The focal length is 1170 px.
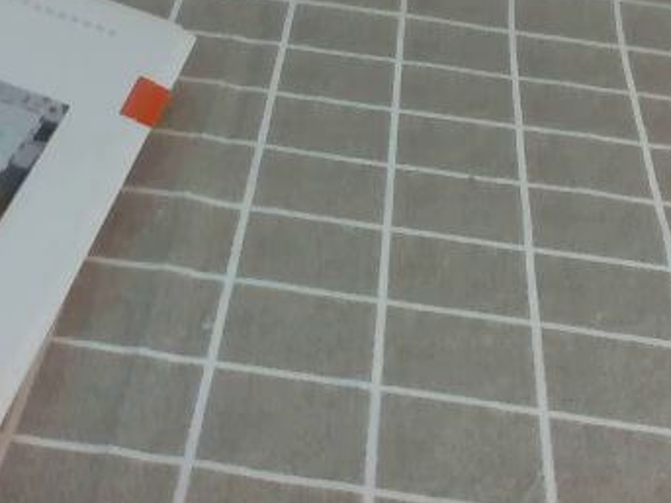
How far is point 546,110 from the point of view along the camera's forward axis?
1.550 ft

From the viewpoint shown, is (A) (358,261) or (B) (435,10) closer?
(A) (358,261)

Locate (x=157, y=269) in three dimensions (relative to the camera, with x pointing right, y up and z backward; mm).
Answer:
(-56, -5, -366)

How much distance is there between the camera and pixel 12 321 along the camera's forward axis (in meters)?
0.319

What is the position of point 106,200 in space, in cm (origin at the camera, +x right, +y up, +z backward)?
(-7.2, 1.6, -36.5)

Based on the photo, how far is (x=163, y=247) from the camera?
1.230 feet

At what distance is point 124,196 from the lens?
0.393m

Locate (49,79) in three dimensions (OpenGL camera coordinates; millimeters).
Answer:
(-97, 59, -398)

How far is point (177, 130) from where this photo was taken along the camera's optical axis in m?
0.430

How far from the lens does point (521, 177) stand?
43.3 centimetres

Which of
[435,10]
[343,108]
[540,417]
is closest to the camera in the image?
[540,417]

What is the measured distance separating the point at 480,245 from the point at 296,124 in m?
0.090

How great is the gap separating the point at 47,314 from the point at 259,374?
0.204 ft

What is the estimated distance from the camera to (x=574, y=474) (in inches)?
12.62

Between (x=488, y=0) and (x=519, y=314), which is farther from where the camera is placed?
(x=488, y=0)

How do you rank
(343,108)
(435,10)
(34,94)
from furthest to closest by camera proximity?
(435,10) > (343,108) > (34,94)

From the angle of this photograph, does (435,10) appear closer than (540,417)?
No

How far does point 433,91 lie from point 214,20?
9.9 cm

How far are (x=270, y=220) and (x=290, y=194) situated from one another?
0.055ft

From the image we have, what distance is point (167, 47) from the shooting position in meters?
0.433

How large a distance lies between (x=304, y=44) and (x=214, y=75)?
0.157 feet

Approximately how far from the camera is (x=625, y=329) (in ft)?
1.221

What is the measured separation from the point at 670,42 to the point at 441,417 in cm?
26.9
